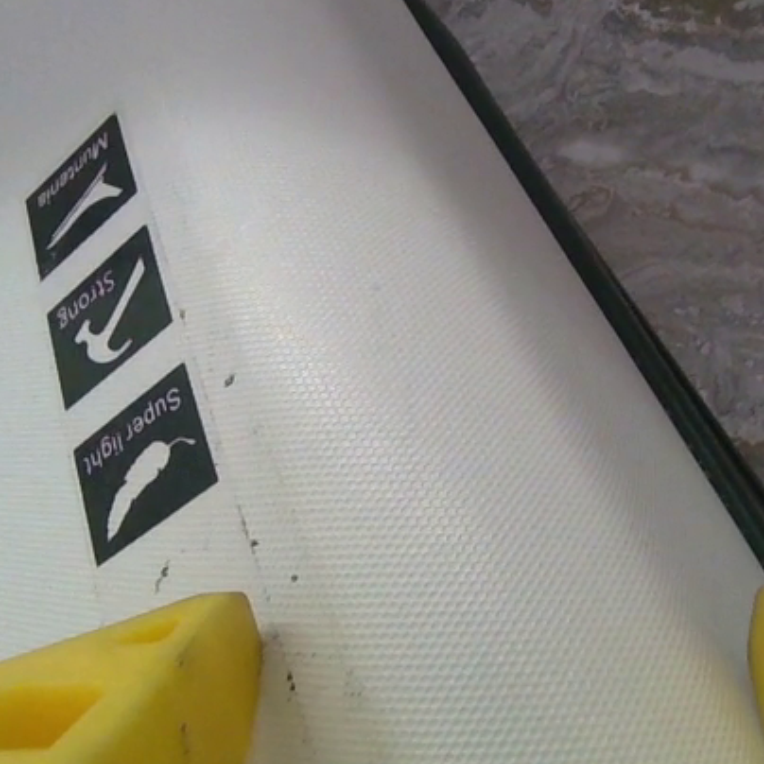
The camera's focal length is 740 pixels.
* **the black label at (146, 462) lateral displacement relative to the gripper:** left by 5.5 centimetres
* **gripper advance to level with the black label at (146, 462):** 2.9 centimetres
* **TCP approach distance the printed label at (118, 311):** 5.1 centimetres
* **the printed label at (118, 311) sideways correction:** left by 6.6 centimetres
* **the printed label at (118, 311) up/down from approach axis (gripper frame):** up by 2.3 centimetres
